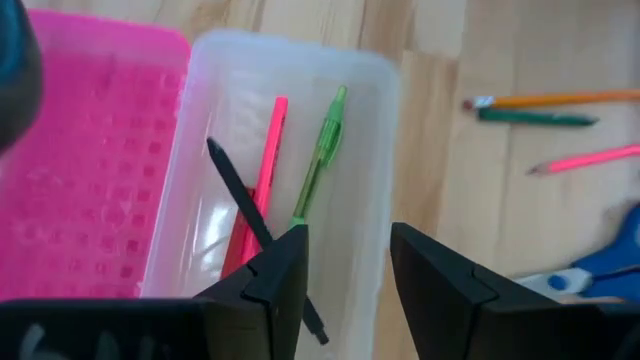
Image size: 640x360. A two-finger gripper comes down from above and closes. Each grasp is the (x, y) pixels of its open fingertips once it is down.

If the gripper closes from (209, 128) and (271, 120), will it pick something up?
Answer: No

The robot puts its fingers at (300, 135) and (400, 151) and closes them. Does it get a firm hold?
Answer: Yes

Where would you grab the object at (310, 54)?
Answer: [[170, 148], [300, 151]]

